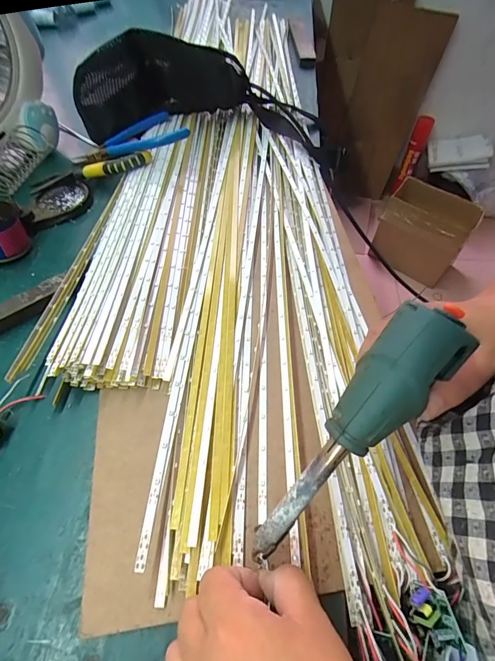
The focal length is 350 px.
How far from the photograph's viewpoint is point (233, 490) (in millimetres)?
255

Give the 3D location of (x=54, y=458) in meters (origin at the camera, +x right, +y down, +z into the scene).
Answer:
(-0.148, 0.099, 0.273)

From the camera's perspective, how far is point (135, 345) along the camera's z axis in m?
0.300

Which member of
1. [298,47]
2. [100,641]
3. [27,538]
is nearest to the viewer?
[100,641]

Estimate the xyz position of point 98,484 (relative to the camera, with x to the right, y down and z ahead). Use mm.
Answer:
(-110, 113, 262)

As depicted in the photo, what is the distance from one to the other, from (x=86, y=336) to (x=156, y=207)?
0.185 meters

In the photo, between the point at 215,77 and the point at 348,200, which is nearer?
the point at 215,77

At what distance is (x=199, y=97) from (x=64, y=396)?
0.432 m

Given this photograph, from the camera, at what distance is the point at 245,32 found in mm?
663

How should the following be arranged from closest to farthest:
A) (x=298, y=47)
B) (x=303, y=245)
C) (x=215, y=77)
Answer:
(x=303, y=245) < (x=215, y=77) < (x=298, y=47)

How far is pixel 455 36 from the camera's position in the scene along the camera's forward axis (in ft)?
2.342

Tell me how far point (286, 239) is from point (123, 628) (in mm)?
349

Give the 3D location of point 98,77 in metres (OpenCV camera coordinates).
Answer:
(-0.184, -0.311, 0.437)

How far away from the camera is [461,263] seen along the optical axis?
45.88 inches

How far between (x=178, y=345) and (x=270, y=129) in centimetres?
32.4

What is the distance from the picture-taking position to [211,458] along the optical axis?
0.262 meters

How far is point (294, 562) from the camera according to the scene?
0.234 m

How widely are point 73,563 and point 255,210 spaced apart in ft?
1.193

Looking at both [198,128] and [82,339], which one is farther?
[198,128]

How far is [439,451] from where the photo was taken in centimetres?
21.9

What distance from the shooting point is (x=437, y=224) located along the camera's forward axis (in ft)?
3.255

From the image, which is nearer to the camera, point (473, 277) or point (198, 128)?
point (198, 128)

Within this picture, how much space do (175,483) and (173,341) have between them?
12.1 cm
